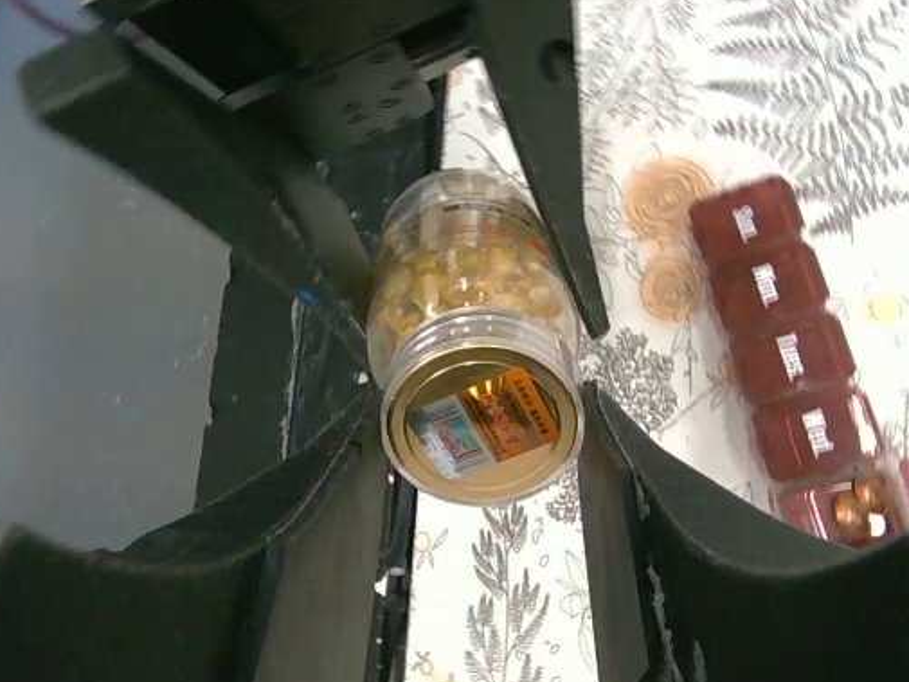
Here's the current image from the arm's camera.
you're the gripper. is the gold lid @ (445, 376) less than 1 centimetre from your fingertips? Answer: no
